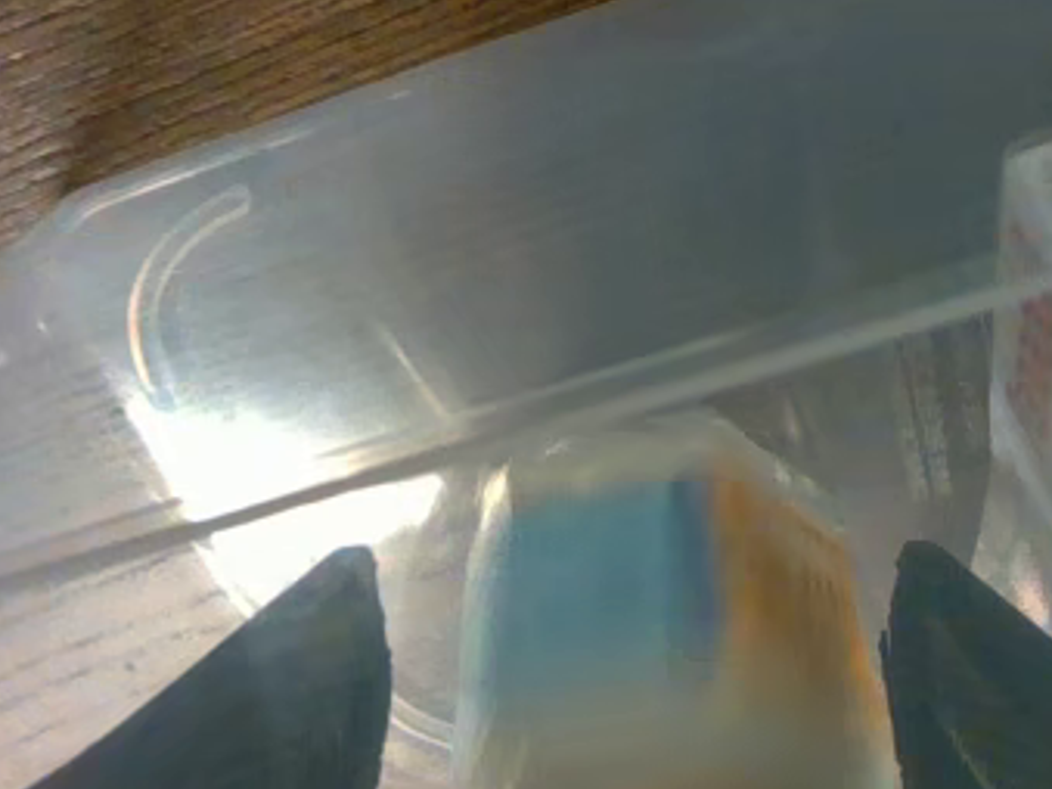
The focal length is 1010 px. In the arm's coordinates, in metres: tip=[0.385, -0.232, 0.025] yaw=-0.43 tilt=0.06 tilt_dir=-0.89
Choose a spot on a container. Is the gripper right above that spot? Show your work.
Container: at (634, 218)
Going straight down, the gripper lands at: (629, 396)
Gap right in the image ≈ 0.001 m
Gap up in the image ≈ 0.025 m
Image right, in the arm's axes = (cos(yaw), sin(yaw)) = (cos(-0.43), sin(-0.43)) = (0.909, -0.417)
Image up, in the arm's axes = (-sin(yaw), cos(yaw)) = (0.417, 0.909)
Move = gap right · image right + gap up · image up = 0.001 · (0.909, -0.417) + 0.025 · (0.417, 0.909) = (0.011, 0.022) m
New position = tip + move = (0.385, -0.232) + (0.011, 0.022) = (0.396, -0.210) m
Length of the move = √(0.011² + 0.022²) = 0.025 m
Lined up (within 0.02 m)? 0.025 ≥ 0.02, so no
